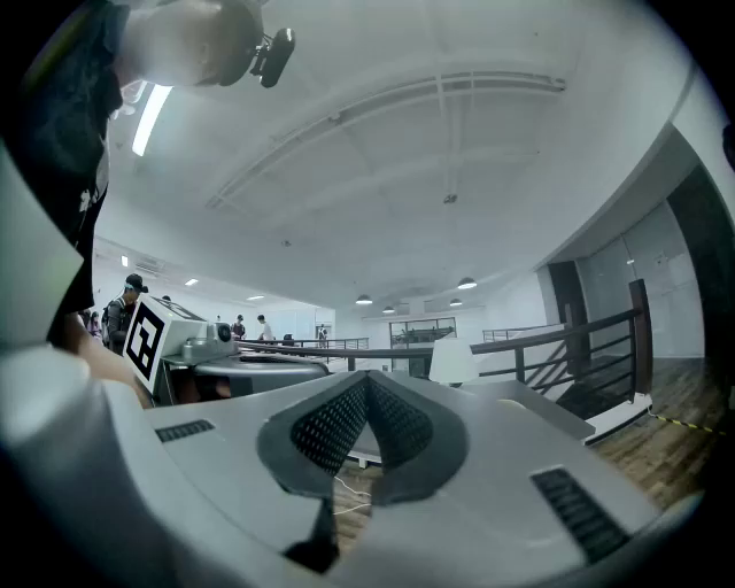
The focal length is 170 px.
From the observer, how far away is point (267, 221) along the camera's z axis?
3.33 meters

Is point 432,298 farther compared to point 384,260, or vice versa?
point 432,298

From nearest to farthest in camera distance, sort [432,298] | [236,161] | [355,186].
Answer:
1. [236,161]
2. [355,186]
3. [432,298]

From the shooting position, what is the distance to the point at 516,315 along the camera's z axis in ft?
13.01

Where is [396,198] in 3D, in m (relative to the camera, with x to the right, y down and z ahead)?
(0.526, -1.711, 3.057)

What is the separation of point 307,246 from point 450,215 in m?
3.56

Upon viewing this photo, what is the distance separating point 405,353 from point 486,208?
3657 mm

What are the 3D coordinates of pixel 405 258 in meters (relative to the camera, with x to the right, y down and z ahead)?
(1.079, -0.856, 4.967)

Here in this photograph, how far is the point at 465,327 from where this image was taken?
6.57 meters

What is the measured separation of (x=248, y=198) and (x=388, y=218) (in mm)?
2818

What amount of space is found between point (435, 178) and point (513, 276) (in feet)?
10.26

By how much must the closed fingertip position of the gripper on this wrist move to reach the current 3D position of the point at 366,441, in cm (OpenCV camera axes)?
(-0.2, 56.0, 45.3)

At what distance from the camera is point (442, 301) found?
6.88 metres

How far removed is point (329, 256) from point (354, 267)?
87.0 cm

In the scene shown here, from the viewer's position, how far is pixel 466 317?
6.69 metres

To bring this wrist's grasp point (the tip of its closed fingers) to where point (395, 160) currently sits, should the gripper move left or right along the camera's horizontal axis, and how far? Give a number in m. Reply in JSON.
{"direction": "right", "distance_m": 0.414}

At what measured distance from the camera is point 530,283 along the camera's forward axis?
3195 mm

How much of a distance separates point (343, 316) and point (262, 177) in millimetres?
5495

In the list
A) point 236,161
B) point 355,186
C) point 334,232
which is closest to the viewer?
point 236,161

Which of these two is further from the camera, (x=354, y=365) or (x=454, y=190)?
(x=454, y=190)

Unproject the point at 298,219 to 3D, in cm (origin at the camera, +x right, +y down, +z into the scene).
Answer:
(-152.7, -147.0, 344.0)

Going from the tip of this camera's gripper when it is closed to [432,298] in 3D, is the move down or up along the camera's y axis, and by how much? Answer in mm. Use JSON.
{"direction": "down", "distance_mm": 348}

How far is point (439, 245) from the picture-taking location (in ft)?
14.53

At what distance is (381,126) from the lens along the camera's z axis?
1772 millimetres

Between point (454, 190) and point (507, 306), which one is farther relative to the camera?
point (507, 306)

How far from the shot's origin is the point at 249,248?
11.716ft

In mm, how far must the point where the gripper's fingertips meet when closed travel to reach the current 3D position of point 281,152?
2776
